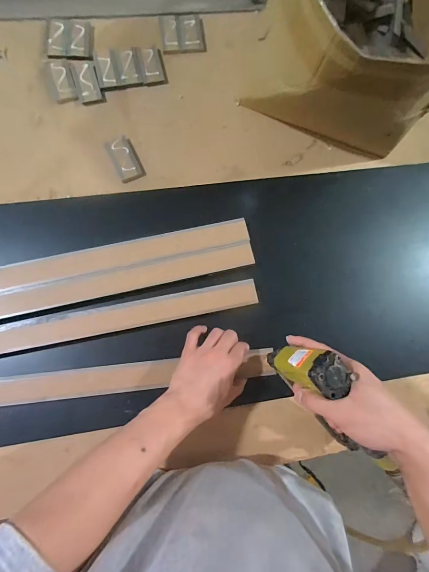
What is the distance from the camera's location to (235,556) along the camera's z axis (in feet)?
0.817

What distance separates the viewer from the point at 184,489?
0.344 meters

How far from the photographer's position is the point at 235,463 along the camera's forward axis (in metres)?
0.399

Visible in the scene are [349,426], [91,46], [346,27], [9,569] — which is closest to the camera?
[9,569]

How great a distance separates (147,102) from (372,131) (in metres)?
0.393

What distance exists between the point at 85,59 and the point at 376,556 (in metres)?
1.840

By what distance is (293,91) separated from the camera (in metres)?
0.428

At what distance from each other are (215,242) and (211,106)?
0.873ft

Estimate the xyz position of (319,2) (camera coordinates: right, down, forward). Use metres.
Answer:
(0.115, -0.308, 0.317)

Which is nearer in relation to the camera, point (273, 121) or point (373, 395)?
point (373, 395)

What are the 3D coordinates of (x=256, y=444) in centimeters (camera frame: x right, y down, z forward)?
(6.5, 24.7, 45.3)

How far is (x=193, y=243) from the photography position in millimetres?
486

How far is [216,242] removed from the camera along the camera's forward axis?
49.1 cm

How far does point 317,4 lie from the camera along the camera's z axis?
32.2cm

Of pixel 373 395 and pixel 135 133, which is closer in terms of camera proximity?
pixel 373 395

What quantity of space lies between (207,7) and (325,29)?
1.320 ft

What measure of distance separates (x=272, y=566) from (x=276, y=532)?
4.5 centimetres

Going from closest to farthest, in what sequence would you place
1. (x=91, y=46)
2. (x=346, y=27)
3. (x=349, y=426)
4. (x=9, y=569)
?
(x=9, y=569), (x=349, y=426), (x=346, y=27), (x=91, y=46)

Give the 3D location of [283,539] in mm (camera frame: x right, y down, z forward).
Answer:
(69, 255, 293)

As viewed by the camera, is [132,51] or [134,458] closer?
[134,458]

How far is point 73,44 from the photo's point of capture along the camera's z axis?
0.525 metres

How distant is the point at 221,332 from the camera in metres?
0.427

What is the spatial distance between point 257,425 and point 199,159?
1.515 feet
